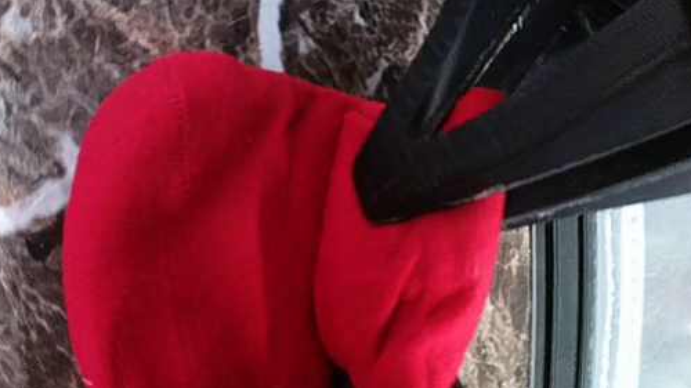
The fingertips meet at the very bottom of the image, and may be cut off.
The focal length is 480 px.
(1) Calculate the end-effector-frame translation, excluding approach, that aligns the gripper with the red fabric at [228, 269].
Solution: Left 30 mm, up 30 mm.
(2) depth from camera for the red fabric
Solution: 78 mm.
